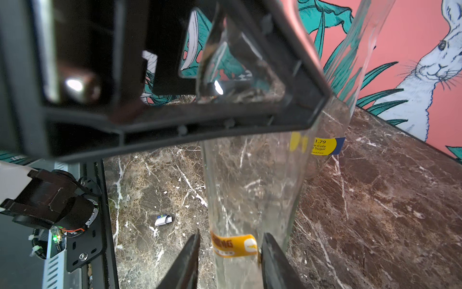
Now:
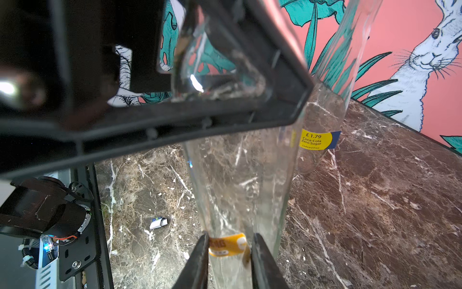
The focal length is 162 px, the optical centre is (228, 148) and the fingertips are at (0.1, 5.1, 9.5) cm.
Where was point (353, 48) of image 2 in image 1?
[359, 57]
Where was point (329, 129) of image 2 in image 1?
[333, 136]
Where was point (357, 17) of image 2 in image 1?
[363, 29]
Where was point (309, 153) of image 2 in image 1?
[313, 158]
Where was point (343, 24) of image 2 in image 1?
[350, 33]
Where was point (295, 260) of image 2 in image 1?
[296, 263]
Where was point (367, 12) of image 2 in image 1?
[373, 25]
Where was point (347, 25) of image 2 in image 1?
[354, 35]
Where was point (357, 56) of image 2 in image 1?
[363, 65]
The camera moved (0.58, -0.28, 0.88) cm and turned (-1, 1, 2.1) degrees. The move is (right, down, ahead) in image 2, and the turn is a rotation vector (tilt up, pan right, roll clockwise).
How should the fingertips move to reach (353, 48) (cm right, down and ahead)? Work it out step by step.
Same point in image 1: (359, 57)
Lens distortion: small
With the camera's turn undone = (359, 57) rotated by (1, -1, -2.1) degrees = (352, 50)
Shift in y = 50 - 48 = 2 px, too small to triangulate
Depth by eye ~ 18.1 cm
Right of the camera ~ 14.0 cm
Down from the camera ~ -10.5 cm
Offset = (right, down, depth) - fingertips = (14.0, -10.5, 18.1) - (0.1, 5.1, 9.5) = (13.9, -15.6, 8.6) cm
Would closing now pinch that exact spot? no
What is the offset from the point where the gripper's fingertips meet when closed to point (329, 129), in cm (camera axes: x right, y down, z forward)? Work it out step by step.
Same point in image 1: (333, 136)
Lens distortion: small
With the camera's turn undone = (333, 136) rotated by (1, -1, -2.1) degrees = (329, 130)
Shift in y = 130 - 129 = 1 px, too small to triangulate
Depth by eye ~ 25.2 cm
Right of the camera ~ 15.7 cm
Down from the camera ~ -2.7 cm
Offset = (right, down, depth) - fingertips = (15.7, -2.7, 25.2) - (0.1, 5.1, 9.5) = (15.6, -7.8, 15.7) cm
Would closing now pinch that exact spot? no
